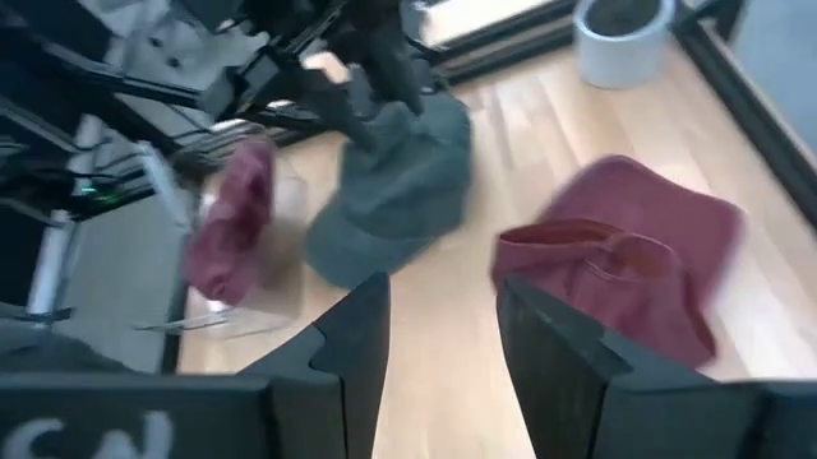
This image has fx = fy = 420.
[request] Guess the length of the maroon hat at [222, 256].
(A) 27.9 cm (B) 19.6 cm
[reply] (B)
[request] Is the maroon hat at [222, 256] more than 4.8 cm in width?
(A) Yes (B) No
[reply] (A)
